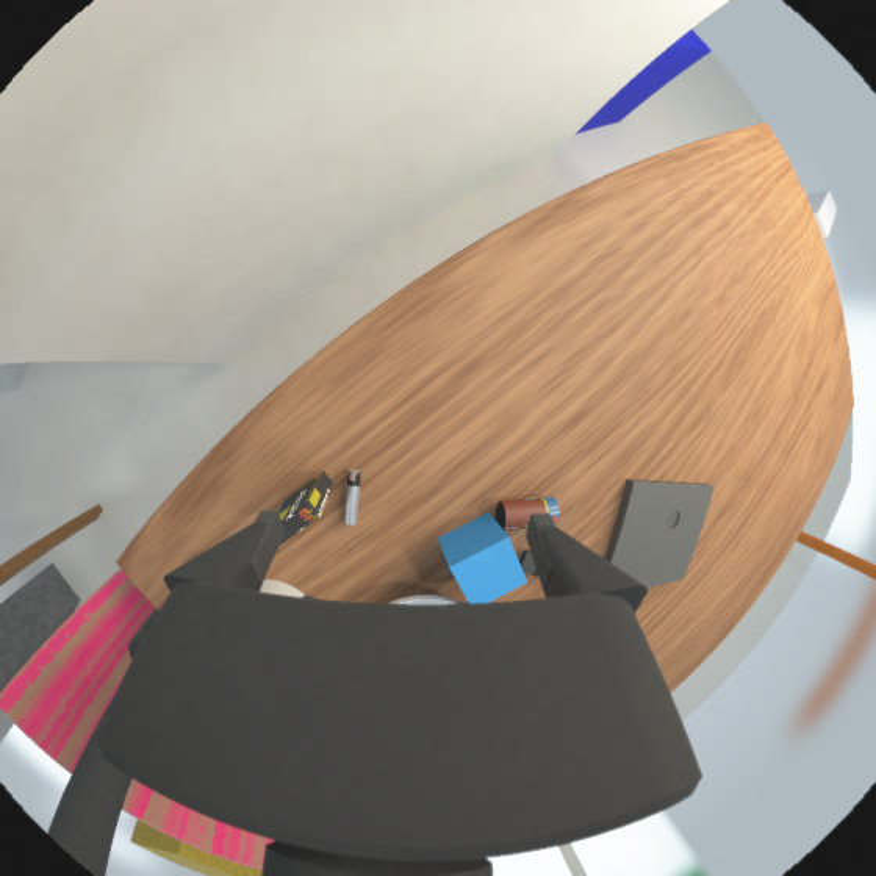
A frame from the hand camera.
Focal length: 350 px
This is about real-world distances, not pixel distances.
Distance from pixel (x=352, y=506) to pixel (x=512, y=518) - 5.0 inches
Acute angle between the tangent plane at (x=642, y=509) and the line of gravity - 90 degrees
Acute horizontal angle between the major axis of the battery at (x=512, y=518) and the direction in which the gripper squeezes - 0 degrees
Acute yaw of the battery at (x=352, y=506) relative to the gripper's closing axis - 82 degrees
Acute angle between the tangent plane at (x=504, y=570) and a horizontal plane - 0 degrees
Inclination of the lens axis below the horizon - 75 degrees
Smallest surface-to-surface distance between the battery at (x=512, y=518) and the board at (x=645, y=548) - 3.6 inches
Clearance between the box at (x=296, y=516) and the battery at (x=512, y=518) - 5.4 inches
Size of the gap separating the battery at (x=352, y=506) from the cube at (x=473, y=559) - 2.8 inches
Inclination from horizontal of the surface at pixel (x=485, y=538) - 89 degrees
